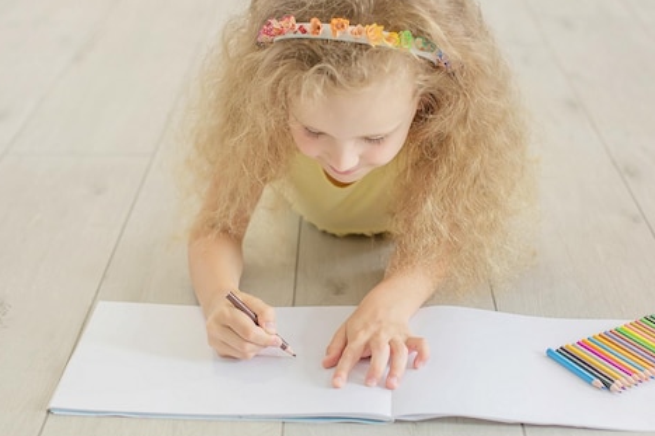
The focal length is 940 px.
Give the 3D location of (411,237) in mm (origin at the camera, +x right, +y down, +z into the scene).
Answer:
(113, 26, 1263)

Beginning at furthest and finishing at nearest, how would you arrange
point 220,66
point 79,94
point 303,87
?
point 79,94 > point 220,66 > point 303,87

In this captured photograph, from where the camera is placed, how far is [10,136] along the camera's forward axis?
1.82 metres

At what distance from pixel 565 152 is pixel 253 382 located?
34.0 inches

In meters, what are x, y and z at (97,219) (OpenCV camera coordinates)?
(-0.37, 0.00, 1.53)

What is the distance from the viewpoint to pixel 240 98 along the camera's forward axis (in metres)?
1.21

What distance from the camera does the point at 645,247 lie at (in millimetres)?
1428

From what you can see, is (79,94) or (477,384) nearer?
(477,384)

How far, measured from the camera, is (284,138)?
1.24 m

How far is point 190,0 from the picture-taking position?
99.5 inches

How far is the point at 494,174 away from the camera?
4.18ft

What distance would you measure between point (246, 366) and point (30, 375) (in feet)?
0.90

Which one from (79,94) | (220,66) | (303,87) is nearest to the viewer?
(303,87)

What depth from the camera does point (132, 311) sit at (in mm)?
1272

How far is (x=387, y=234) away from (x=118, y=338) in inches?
18.2

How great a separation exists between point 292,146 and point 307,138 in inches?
6.2

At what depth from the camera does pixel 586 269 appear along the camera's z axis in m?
1.37

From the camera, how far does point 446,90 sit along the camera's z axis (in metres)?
1.16

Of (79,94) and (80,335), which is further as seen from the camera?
(79,94)

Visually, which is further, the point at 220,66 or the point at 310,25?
the point at 220,66

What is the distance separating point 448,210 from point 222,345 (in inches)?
13.8

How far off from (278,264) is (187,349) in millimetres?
269

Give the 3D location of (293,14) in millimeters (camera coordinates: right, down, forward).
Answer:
(-39, -238, 1105)
